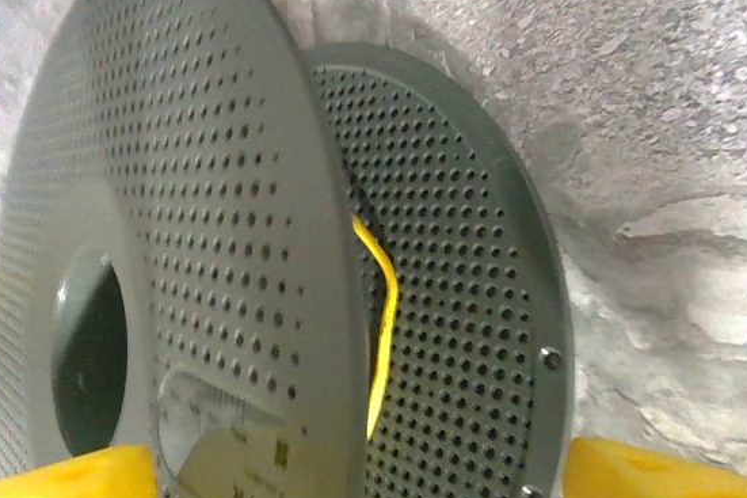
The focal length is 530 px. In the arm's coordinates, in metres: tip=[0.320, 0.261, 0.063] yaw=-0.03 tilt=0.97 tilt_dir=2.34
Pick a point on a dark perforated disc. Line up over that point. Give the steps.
Dark perforated disc: pixel (468, 437)
Going straight down, the gripper lands at: (495, 439)
Error right in the image ≈ -0.007 m
Error up in the image ≈ 0.000 m
Image right, in the arm's axes = (cos(yaw), sin(yaw)) = (cos(-0.03), sin(-0.03)) = (1.000, -0.030)
Image up, in the arm's axes = (-sin(yaw), cos(yaw)) = (0.030, 1.000)
Move = error right * image right + error up * image up = -0.007 * (1.000, -0.030) + 0.000 * (0.030, 1.000) = (-0.007, 0.000) m
Goal = tip + move = (0.320, 0.261) + (-0.007, 0.000) = (0.313, 0.261) m
Distance to move = sqrt((-0.007)^2 + 0.000^2) = 0.007 m
Already lined up (within 0.02 m)? 0.007 < 0.02, so yes
